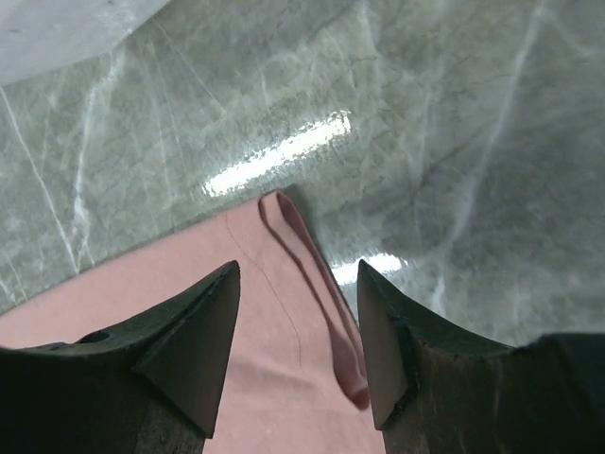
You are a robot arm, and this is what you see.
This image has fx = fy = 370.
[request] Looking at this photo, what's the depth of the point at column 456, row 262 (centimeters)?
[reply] about 15.2 centimeters
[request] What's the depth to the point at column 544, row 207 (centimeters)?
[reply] about 13.3 centimeters
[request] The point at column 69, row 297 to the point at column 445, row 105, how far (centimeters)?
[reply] about 26.8 centimeters
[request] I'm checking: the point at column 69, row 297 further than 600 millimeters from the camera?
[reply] no
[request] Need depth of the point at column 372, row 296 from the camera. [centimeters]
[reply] about 10.8 centimeters
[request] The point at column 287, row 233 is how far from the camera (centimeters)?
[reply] about 17.5 centimeters
